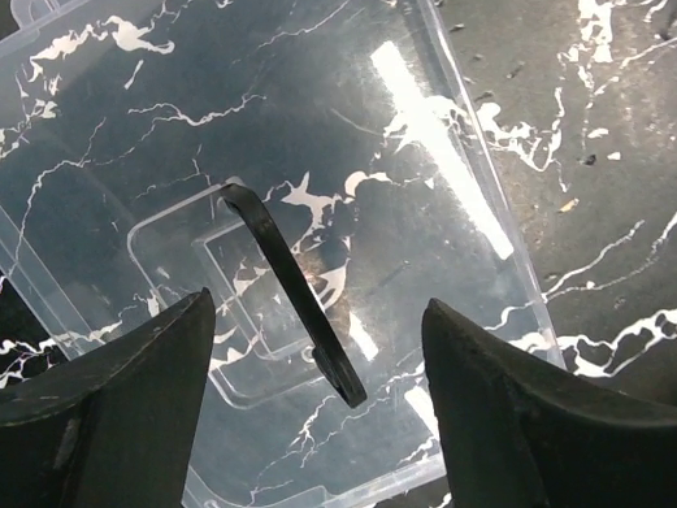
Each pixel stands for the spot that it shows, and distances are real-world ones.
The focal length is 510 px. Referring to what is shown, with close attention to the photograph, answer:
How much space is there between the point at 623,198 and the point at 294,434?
0.553 feet

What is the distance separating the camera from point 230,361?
21.3 cm

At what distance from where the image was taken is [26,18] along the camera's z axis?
163mm

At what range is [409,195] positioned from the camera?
194 mm

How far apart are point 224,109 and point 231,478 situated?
0.541 feet

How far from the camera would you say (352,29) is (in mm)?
172

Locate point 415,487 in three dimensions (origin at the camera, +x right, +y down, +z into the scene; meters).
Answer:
(0.036, 0.111, 0.245)

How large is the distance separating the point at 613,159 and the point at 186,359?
17.0cm

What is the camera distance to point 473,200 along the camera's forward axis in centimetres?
19.6

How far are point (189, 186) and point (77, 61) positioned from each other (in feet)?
0.183

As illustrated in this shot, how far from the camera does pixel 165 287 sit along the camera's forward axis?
199 mm

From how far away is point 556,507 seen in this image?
66mm

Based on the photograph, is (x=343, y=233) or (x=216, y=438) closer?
(x=343, y=233)

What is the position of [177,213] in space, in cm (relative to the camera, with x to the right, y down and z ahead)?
(-6.1, -1.5, 18.9)

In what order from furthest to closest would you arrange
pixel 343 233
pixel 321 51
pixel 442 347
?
pixel 343 233, pixel 321 51, pixel 442 347

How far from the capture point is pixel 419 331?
0.214 m

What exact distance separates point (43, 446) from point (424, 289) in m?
0.163

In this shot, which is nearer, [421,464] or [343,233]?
[343,233]

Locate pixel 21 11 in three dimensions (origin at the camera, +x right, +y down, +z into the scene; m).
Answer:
(-0.105, -0.080, 0.162)

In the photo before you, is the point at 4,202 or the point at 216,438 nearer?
the point at 4,202

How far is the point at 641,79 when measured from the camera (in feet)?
0.608

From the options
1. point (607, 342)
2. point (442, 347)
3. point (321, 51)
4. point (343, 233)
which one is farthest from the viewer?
point (607, 342)

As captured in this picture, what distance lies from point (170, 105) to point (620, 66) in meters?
0.161
